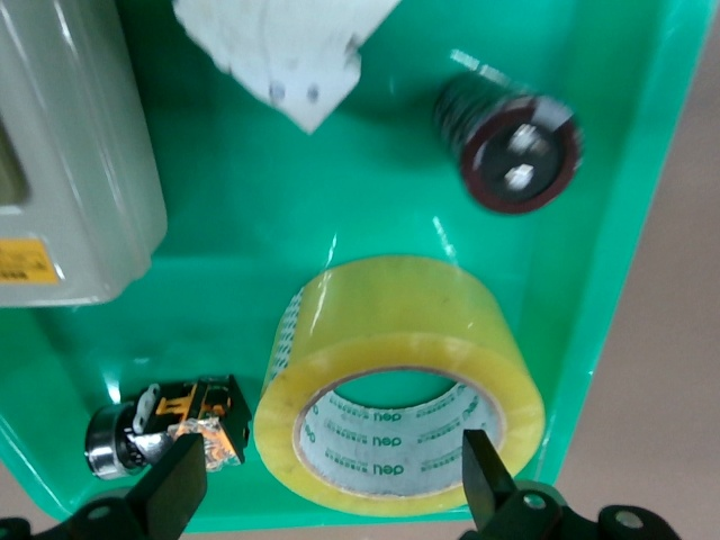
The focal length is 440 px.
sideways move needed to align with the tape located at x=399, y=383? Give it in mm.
Maybe 28 millimetres right.
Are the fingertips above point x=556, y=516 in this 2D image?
Yes.
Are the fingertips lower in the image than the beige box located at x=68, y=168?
Yes.
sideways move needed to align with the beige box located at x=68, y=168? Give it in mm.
Maybe 63 millimetres left.
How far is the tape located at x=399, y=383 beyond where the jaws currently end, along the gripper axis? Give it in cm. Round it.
5 centimetres along the approach axis.
